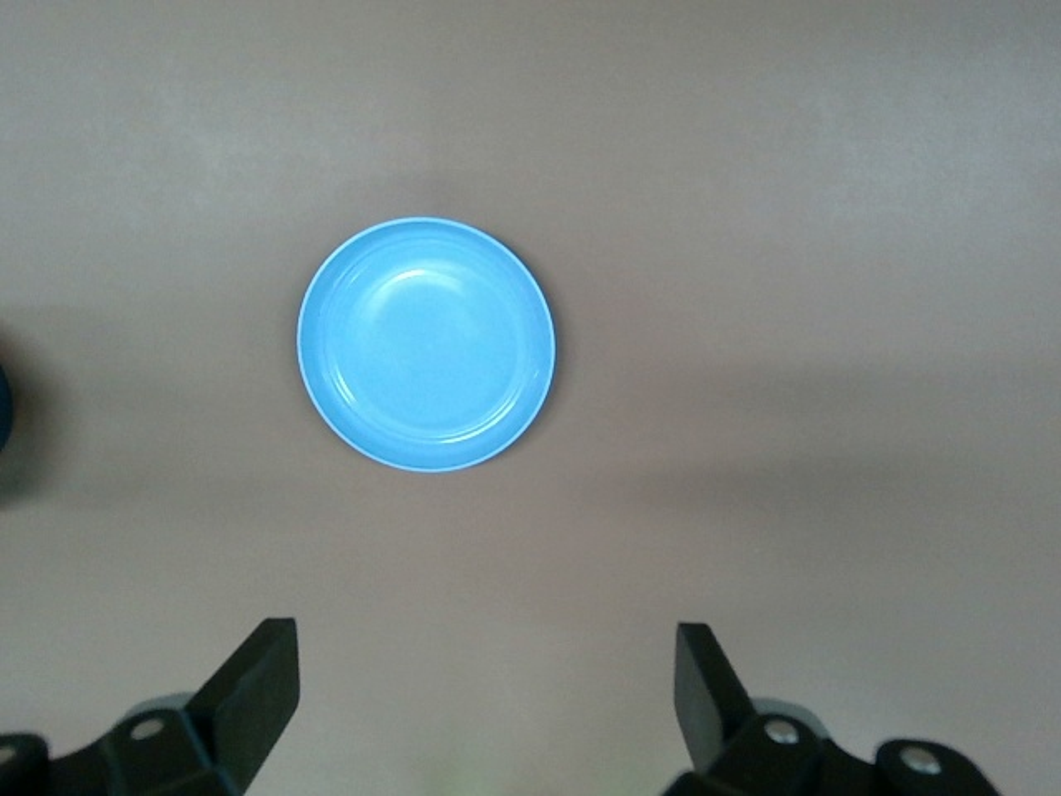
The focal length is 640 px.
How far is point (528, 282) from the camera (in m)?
0.490
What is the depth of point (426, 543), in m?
0.559
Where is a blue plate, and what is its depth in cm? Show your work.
Pixel: (425, 324)
Endpoints: (297, 344), (554, 344)
Apparent size = 554 - 297 = 257 px
Real size ≈ 20.0 cm
Depth = focal length · real size / apparent size = 640 · 20.0 / 257 = 49.8 cm
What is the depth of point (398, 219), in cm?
49.5
